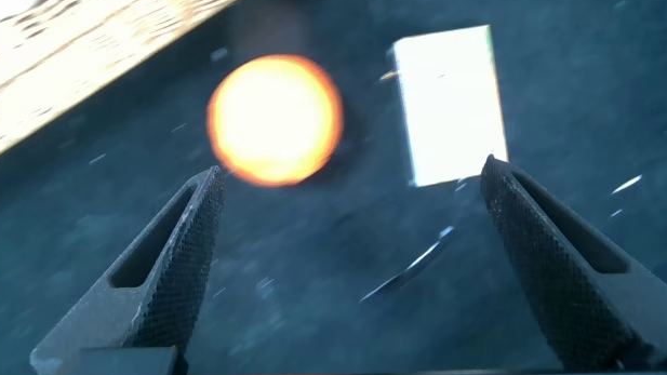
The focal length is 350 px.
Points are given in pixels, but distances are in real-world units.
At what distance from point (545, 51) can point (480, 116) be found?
79mm

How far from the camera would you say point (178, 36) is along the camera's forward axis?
0.743 ft

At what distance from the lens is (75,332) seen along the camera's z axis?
0.066 m

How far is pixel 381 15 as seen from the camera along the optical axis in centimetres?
24.2

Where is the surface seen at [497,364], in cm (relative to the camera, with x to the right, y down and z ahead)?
(12.6, 13.6, 27.0)

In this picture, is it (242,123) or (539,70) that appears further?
(539,70)

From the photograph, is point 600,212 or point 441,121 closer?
point 441,121

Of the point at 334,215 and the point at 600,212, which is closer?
the point at 334,215

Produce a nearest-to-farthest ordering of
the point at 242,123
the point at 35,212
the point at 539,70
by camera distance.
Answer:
1. the point at 242,123
2. the point at 35,212
3. the point at 539,70

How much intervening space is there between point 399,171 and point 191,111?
149 mm

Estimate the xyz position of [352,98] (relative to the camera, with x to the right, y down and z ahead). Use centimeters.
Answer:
(1.4, -6.2, 24.4)

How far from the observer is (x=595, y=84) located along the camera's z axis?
0.871ft

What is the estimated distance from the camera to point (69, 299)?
0.230 metres

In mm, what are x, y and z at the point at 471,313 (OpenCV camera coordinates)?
(105, 96, 266)

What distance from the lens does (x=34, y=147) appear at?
0.221 m

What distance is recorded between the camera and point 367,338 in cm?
25.7

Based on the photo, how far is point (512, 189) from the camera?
0.332ft

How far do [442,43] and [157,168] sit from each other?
0.208 meters

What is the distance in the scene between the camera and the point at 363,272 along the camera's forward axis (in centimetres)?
25.3

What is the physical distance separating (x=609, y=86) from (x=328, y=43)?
21.5cm

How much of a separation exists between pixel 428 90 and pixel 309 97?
0.095 meters

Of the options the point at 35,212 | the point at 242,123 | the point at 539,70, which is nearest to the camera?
the point at 242,123

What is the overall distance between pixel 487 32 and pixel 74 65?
266mm
